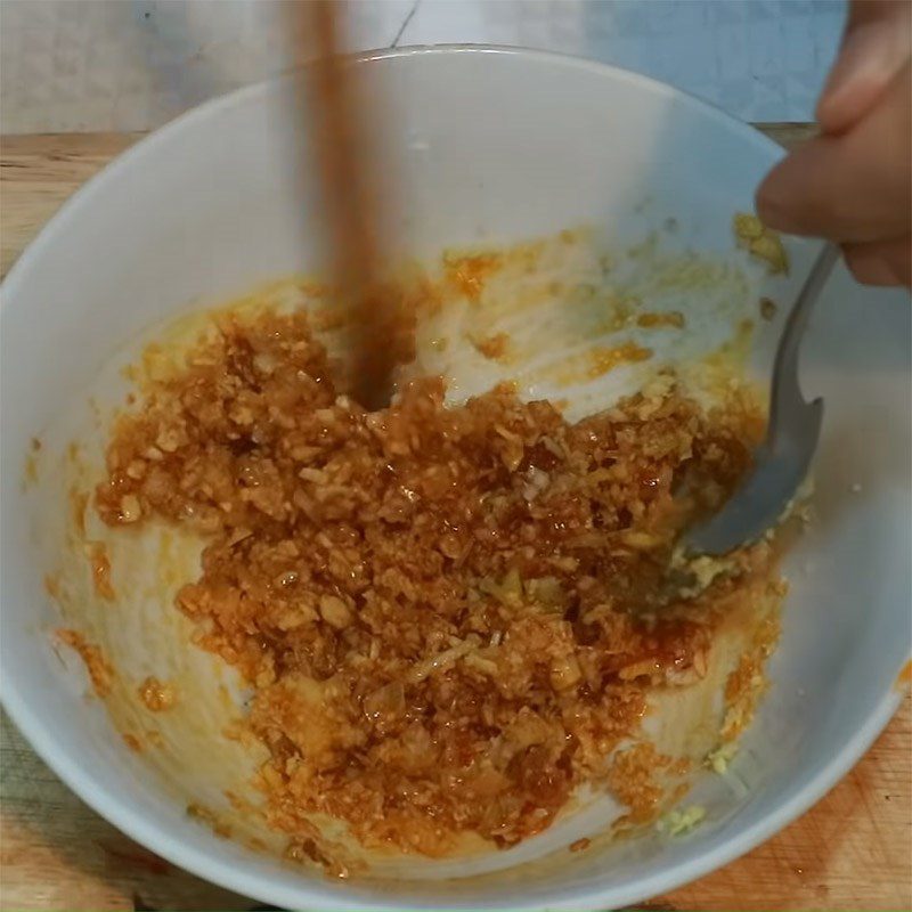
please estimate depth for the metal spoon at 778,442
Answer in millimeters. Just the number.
430
